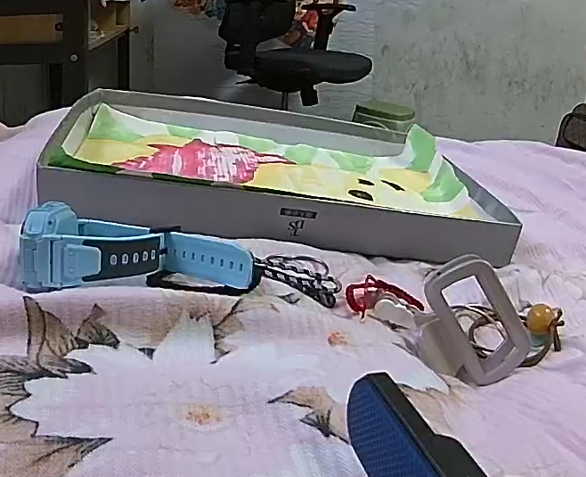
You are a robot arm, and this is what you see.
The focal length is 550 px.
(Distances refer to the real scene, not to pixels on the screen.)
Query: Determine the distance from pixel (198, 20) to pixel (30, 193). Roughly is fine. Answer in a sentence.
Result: The distance separating pixel (198, 20) and pixel (30, 193) is roughly 2.0 m.
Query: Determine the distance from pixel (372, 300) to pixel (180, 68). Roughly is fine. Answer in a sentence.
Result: The distance separating pixel (372, 300) and pixel (180, 68) is roughly 2.1 m.
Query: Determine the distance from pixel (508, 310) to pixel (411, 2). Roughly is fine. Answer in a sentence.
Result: The distance separating pixel (508, 310) and pixel (411, 2) is roughly 2.4 m.
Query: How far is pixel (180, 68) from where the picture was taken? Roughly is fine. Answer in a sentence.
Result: From the look of it, pixel (180, 68) is 2.2 m from the camera.
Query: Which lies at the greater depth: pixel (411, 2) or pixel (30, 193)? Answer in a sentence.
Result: Comparing pixel (411, 2) with pixel (30, 193), the object at greater depth is pixel (411, 2).
